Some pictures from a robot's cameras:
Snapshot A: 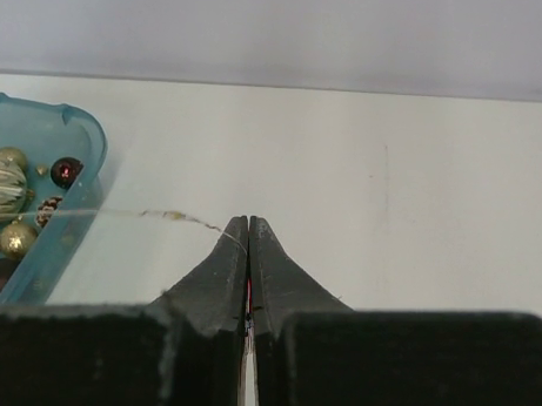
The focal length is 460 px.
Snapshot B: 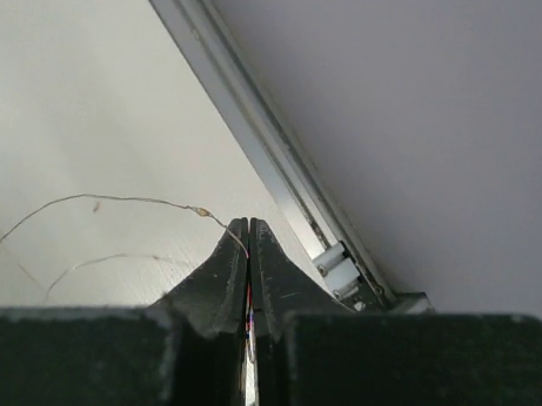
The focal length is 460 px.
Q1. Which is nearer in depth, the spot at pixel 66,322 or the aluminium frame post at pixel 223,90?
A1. the spot at pixel 66,322

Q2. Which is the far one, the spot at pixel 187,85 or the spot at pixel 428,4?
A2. the spot at pixel 187,85

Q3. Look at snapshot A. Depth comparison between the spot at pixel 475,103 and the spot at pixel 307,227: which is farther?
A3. the spot at pixel 475,103

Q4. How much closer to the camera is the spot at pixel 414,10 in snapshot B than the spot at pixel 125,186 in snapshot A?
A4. 20.1 cm

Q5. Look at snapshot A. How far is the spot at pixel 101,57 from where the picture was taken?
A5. around 63.3 cm

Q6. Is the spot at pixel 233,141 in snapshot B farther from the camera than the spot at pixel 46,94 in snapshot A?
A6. no

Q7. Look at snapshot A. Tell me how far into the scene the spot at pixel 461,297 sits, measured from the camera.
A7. around 43.2 cm

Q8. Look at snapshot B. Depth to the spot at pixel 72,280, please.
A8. around 38.4 cm

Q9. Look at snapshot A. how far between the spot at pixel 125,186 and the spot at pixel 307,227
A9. around 21.5 cm

